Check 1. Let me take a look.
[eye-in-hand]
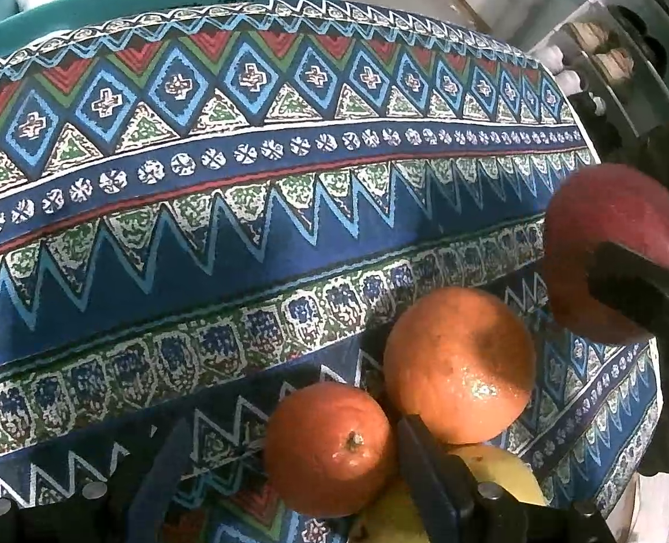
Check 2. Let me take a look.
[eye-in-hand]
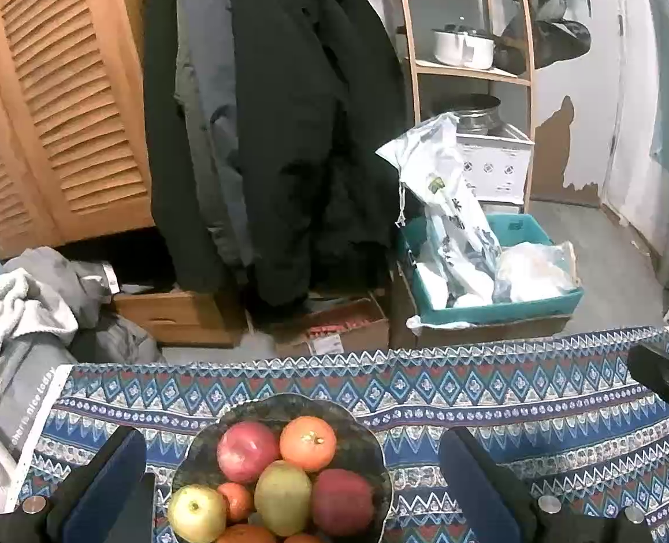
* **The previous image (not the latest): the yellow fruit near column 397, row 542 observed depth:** 8.7 cm.
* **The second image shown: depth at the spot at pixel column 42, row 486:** 30.9 cm.
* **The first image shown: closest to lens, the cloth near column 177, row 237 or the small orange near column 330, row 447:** The small orange.
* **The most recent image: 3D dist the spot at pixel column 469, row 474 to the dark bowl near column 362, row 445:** 29.6 cm.
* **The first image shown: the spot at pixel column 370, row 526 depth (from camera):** 9.5 cm.
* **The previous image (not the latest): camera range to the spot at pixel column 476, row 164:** 22.0 cm.
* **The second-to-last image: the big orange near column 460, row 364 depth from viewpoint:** 11.2 cm.
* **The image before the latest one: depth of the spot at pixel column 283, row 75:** 16.6 cm.
